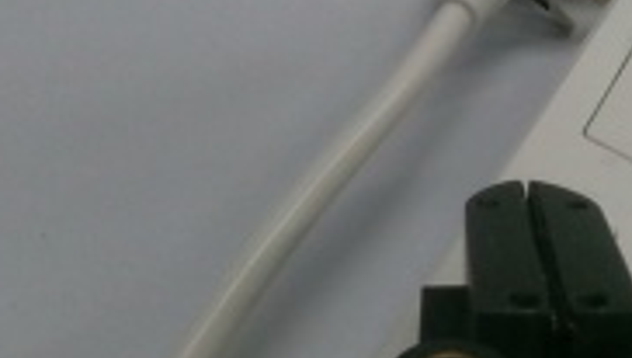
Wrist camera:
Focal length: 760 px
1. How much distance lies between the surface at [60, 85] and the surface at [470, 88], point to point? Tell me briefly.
Looks like 8.8 cm.
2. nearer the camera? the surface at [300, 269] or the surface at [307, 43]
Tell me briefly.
Looks like the surface at [300, 269].
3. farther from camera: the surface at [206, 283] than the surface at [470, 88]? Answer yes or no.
no
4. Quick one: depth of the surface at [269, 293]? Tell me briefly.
Looks like 14.3 cm.
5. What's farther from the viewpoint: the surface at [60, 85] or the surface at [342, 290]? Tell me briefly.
the surface at [60, 85]
